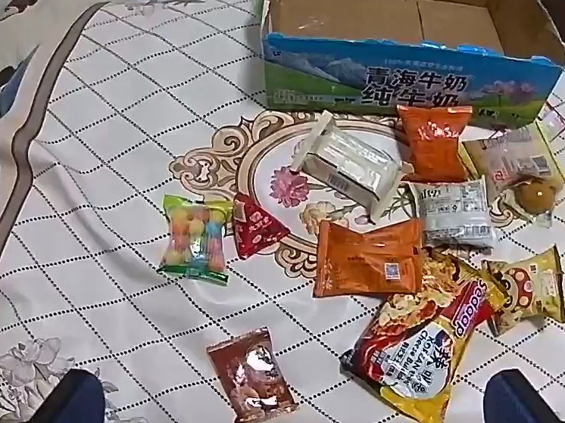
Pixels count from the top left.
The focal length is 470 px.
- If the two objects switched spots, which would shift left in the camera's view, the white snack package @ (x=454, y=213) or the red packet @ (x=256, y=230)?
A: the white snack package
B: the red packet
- A: the white snack package
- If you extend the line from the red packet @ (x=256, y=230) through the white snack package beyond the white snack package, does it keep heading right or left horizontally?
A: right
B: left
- A: right
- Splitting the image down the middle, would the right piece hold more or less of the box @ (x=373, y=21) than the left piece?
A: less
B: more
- B: more
